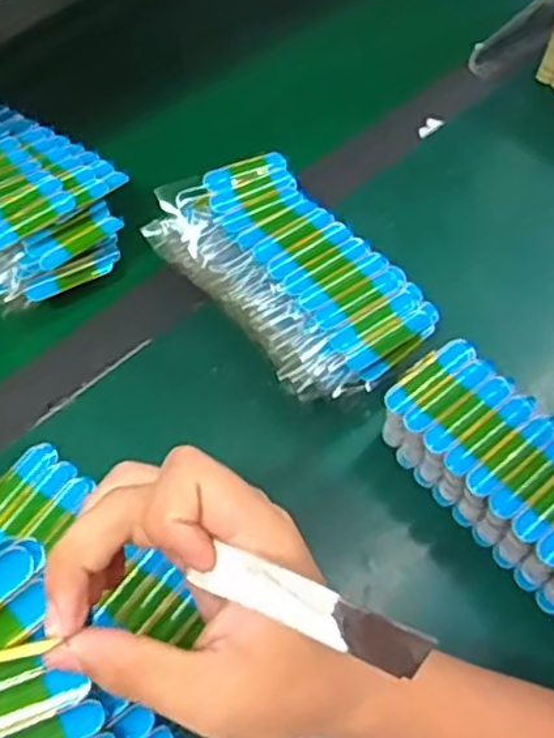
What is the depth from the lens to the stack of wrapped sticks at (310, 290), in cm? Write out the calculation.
Edge pixels: (191, 183), (383, 381)
Physical size parallel to the image plane ≈ 18.0 cm
Size in the image = √((383 - 191)² + (381 - 183)²) = 276 px
Focal length ≈ 770 px
Depth = focal length × physical size / size in the image = 770 × 18.0 / 276 = 50.2 cm
